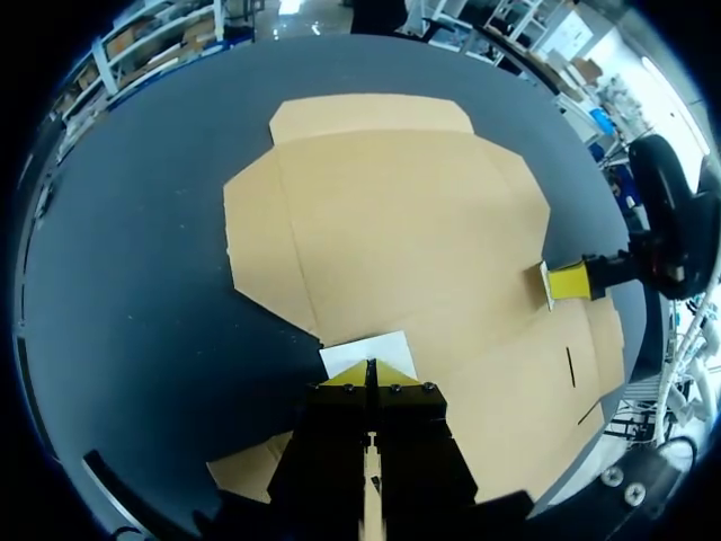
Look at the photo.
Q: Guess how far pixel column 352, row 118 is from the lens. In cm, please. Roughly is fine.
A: 16
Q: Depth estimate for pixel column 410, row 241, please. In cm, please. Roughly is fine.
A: 14
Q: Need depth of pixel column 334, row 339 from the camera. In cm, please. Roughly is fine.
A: 12
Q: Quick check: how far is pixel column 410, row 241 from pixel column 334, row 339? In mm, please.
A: 74
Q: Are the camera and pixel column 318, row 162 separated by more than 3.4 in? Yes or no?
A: yes
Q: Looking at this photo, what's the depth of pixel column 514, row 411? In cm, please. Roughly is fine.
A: 13
